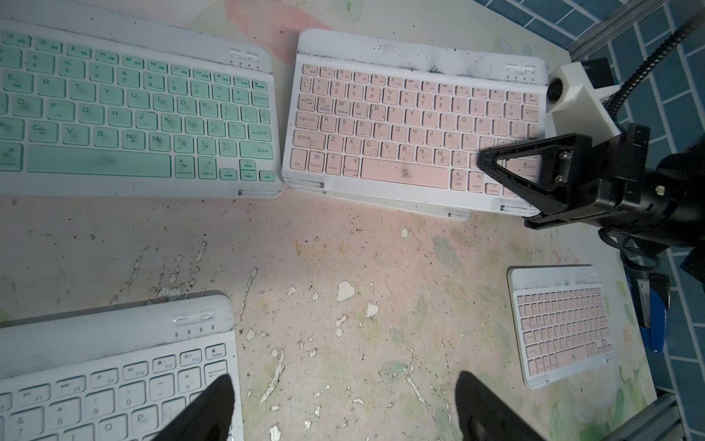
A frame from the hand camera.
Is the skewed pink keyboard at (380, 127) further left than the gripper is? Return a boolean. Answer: false
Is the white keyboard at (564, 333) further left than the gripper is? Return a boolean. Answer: false
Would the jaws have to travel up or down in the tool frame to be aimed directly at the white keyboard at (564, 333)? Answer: down
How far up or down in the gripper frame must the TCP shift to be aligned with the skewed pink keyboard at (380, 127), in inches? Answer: 2.5 inches up
